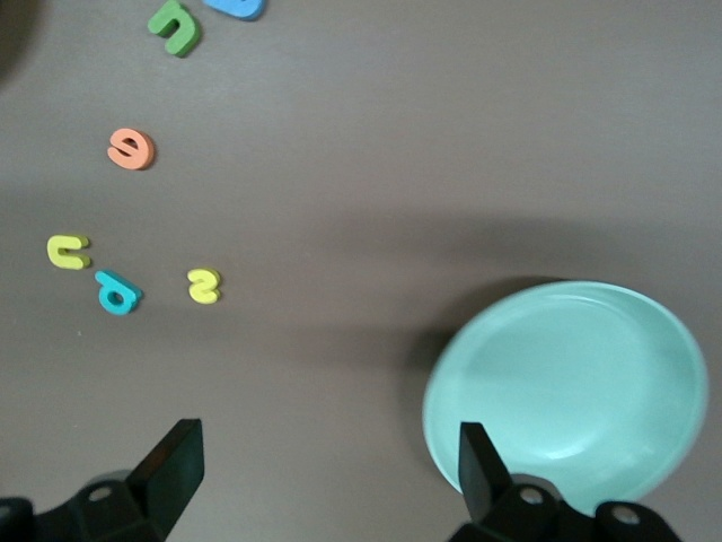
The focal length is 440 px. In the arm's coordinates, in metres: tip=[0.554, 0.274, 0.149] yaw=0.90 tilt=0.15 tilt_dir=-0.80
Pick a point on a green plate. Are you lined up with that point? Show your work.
Green plate: pixel (564, 390)
Spot straight below the gripper: (351, 297)
Gap right in the picture ≈ 0.163 m
Gap up in the picture ≈ -0.075 m
Picture right, in the arm's axes = (cos(yaw), sin(yaw)) = (cos(0.90), sin(0.90)) = (0.622, 0.783)
Picture up, in the arm's axes = (-sin(yaw), cos(yaw)) = (-0.783, 0.622)
Move = gap right * picture right + gap up * picture up = 0.163 * (0.622, 0.783) + (-0.075) * (-0.783, 0.622) = (0.160, 0.081) m
Target = tip + move = (0.554, 0.274) + (0.160, 0.081) = (0.714, 0.355) m
Length of the move = sqrt(0.160^2 + 0.081^2) = 0.179 m
Lined up (within 0.02 m)? 0.179 >= 0.02, so no
